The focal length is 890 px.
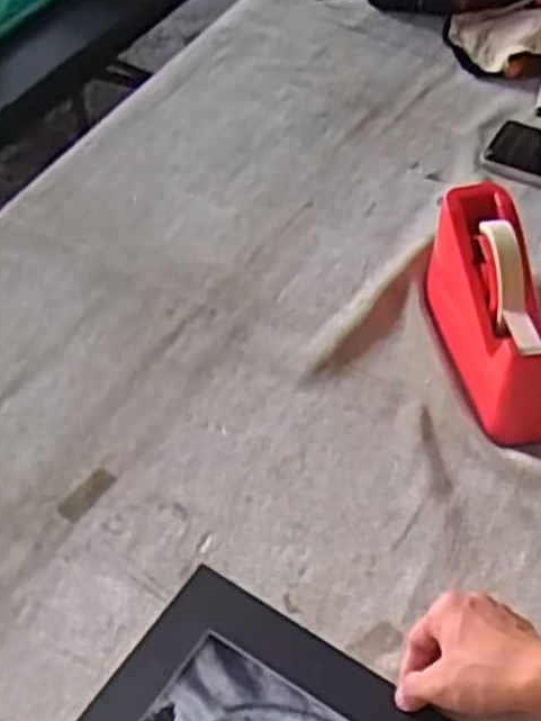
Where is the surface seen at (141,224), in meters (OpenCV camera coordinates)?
(-0.128, -0.137, 0.916)

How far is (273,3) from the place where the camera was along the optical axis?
1.148 meters

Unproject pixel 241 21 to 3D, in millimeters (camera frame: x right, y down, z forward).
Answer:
(-35, -425, 1129)

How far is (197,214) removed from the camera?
92.2 cm

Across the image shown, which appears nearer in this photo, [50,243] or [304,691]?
[304,691]

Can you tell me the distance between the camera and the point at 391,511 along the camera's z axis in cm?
68.7

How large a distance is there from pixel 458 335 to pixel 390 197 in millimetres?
224

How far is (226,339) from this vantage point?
32.07 inches

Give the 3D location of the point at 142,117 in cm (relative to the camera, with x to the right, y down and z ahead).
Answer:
(-14.4, -27.7, 103.8)

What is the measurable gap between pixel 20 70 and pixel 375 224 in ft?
1.669

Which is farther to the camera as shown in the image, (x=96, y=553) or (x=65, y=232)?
(x=65, y=232)

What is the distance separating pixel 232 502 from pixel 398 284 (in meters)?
0.259

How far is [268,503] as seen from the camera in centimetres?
70.6

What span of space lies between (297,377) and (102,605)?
0.248 m

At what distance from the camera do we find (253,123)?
3.368ft

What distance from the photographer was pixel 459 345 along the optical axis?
2.434ft

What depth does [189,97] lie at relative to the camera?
1.037 m

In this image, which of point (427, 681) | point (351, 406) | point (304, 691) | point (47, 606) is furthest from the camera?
point (351, 406)

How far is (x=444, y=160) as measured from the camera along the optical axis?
941 mm

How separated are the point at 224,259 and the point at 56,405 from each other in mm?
218

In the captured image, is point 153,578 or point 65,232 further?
point 65,232

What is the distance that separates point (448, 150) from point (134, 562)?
548mm

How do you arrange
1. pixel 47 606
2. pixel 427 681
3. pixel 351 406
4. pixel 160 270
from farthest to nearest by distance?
pixel 160 270 → pixel 351 406 → pixel 47 606 → pixel 427 681
